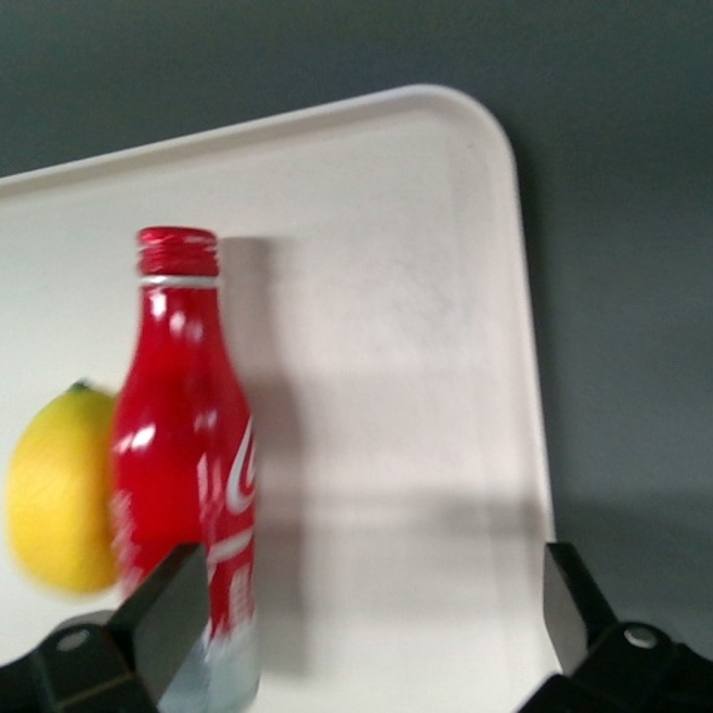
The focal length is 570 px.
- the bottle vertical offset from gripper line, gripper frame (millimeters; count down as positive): -15
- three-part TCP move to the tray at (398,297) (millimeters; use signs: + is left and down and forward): [-7, -67, +87]
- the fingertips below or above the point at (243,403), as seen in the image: below
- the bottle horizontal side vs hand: left
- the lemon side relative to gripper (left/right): left
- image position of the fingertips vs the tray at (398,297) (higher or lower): lower
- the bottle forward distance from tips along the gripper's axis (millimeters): 49
